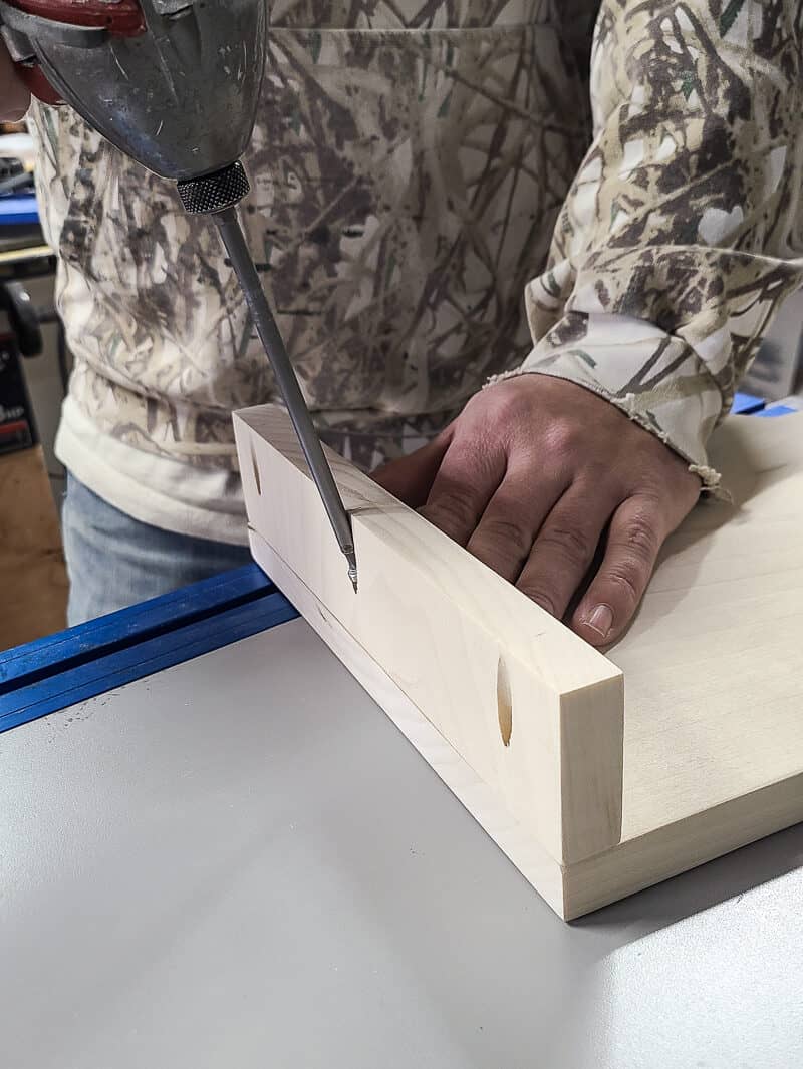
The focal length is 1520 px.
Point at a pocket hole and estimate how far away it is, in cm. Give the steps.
Location: (504, 702)
Opposite edges: (501, 658), (507, 745)
Apparent size = √((507 − 501)² + (745 − 658)²) = 87 px
Real size ≈ 2.8 cm
Distance = focal length × real size ÷ apparent size = 1520 × 2.8 ÷ 87 = 48.9 cm
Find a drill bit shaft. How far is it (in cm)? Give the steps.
Location: (286, 381)
Opposite edges: (225, 211), (353, 586)
Apparent size = √((353 − 225)² + (586 − 211)²) = 396 px
Real size ≈ 14.2 cm
Distance = focal length × real size ÷ apparent size = 1520 × 14.2 ÷ 396 = 54.5 cm
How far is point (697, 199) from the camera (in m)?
0.681
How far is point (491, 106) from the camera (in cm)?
77.1
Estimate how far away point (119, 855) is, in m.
0.521
